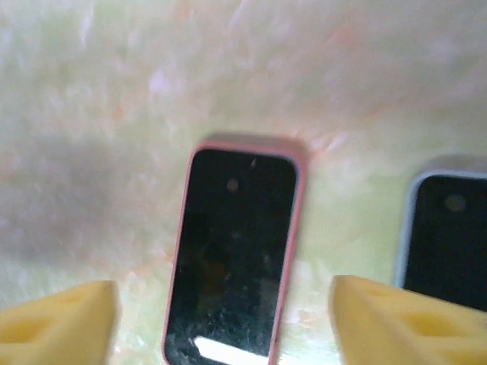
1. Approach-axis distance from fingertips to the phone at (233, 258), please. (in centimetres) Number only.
9
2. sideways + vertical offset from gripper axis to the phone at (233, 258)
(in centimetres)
right: 1, down: 6
